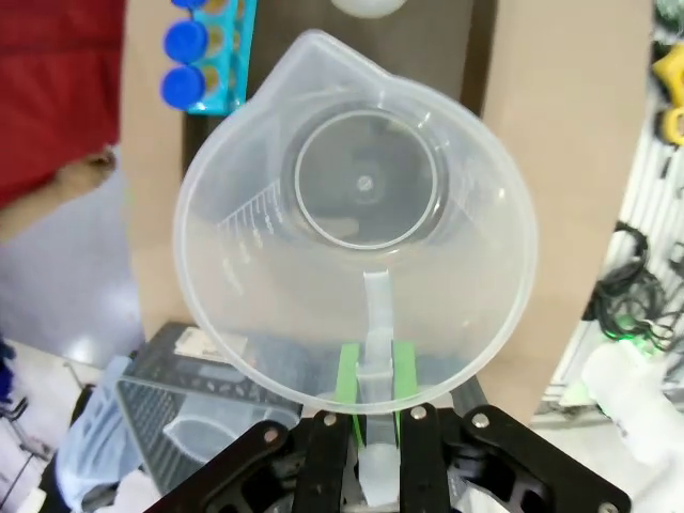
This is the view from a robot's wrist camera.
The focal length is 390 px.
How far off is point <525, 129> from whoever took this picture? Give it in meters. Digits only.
0.362

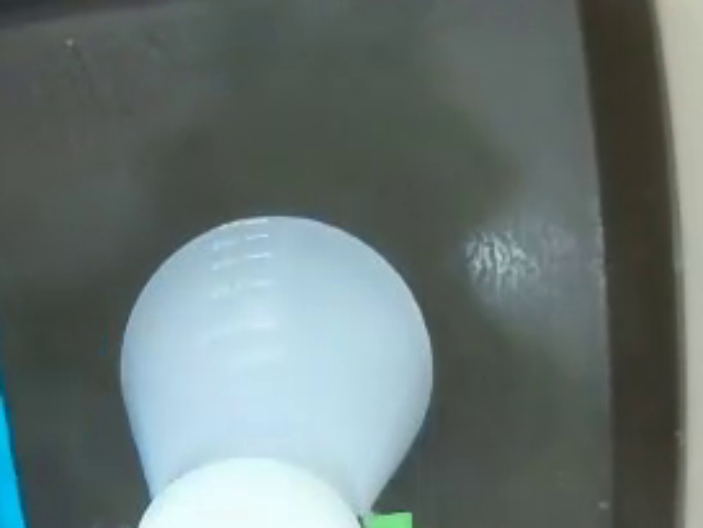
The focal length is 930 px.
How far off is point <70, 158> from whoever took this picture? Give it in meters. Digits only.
0.294

